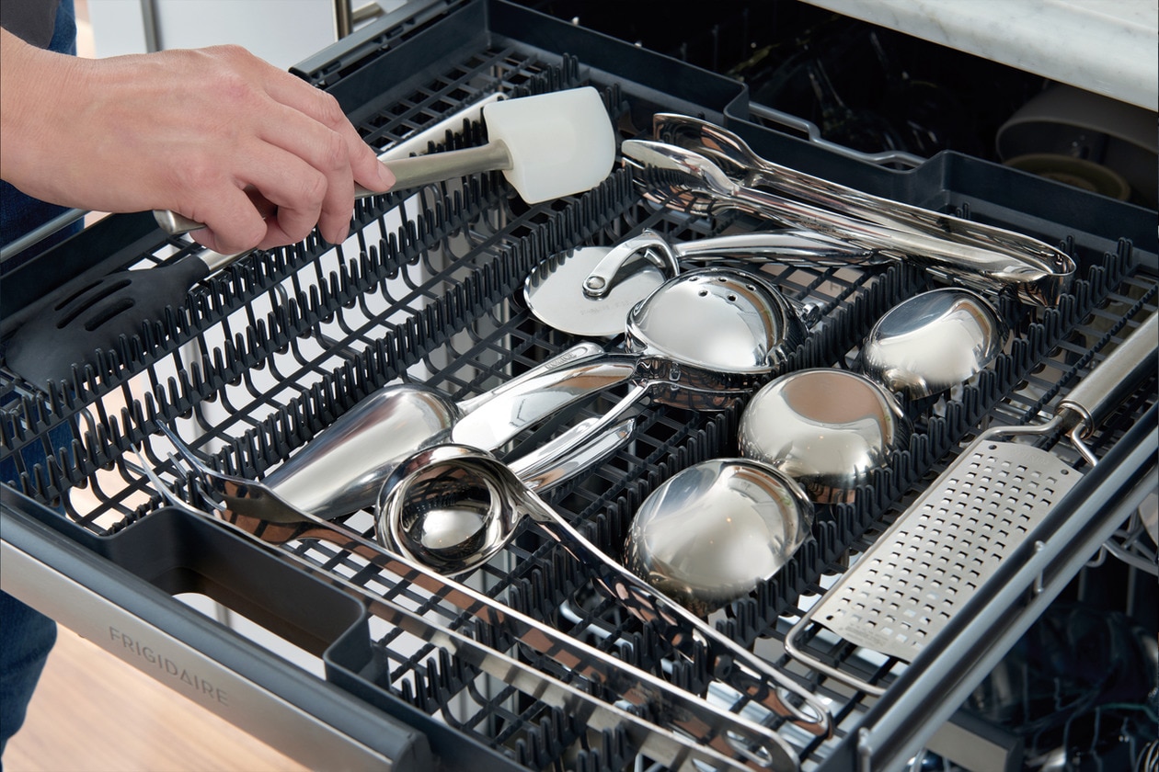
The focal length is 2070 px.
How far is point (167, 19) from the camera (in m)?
1.63
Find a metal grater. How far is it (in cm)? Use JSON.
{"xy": [946, 547], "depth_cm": 99.8}
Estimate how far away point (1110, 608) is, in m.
1.55
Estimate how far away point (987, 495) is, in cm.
102.0
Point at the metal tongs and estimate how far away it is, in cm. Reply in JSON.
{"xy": [837, 210], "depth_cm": 120.2}
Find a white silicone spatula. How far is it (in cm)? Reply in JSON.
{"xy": [511, 148], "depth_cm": 121.7}
